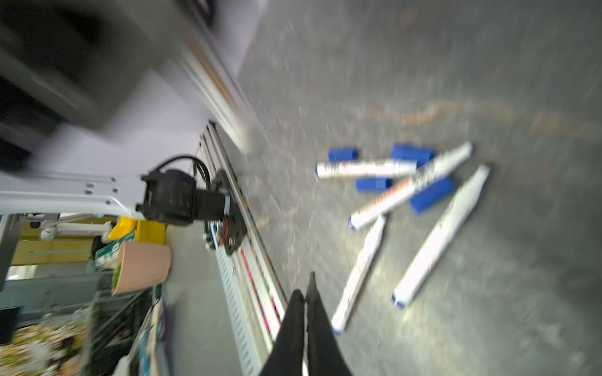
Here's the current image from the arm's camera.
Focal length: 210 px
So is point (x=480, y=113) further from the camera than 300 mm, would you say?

No

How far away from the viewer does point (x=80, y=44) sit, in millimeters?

I'd estimate 69 mm.

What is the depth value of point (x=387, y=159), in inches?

Roughly 8.7 in from the viewpoint.

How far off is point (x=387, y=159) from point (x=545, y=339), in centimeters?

About 15.7 cm apart.

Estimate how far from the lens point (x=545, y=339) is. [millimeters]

Its depth is about 127 mm.

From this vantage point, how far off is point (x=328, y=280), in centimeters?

It's roughly 24.5 cm from the lens.

